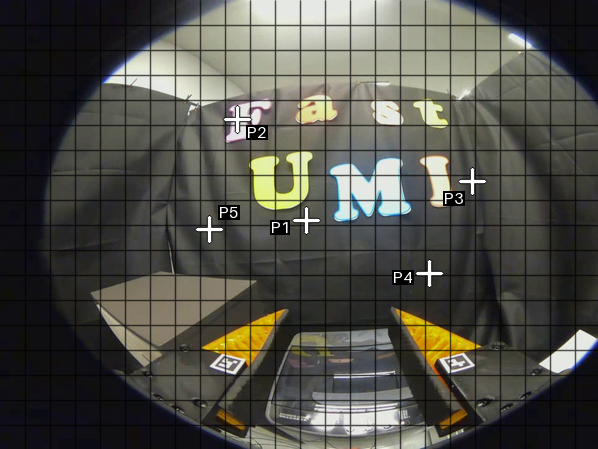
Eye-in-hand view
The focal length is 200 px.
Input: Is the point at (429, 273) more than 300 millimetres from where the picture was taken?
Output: Yes
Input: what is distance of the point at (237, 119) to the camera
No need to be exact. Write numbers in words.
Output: One thousand thirty-five millimetres
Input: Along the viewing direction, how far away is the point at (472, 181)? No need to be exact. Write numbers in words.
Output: Seven hundred twenty-nine millimetres
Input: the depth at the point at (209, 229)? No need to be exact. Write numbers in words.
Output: Nine hundred fifty-five millimetres
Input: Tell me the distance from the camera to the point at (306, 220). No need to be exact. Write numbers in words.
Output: Nine hundred thirty-two millimetres
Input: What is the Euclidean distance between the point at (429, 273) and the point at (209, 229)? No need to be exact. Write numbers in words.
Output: One thousand eighty-eight millimetres
